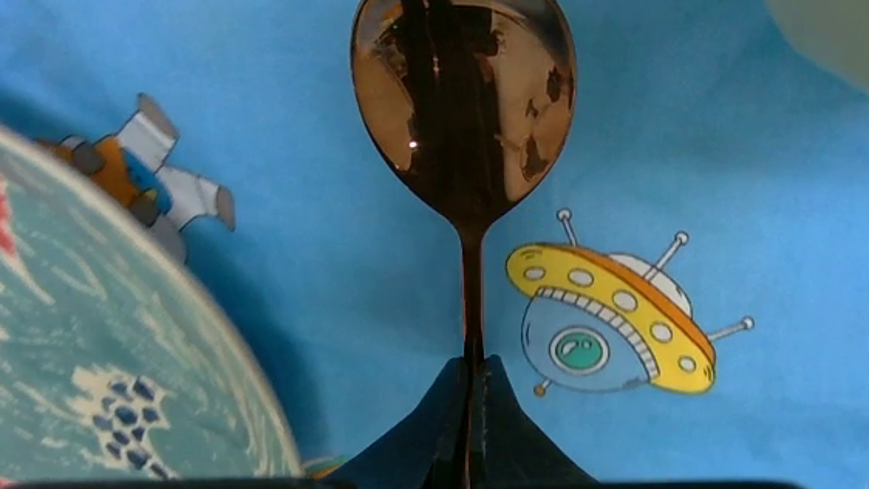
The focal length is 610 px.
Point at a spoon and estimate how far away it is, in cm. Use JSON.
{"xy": [461, 45], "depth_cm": 10.6}
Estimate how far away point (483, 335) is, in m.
0.16
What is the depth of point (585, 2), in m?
0.12
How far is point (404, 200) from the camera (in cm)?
14.7
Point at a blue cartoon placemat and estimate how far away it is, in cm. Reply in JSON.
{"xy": [736, 283], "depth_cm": 14.8}
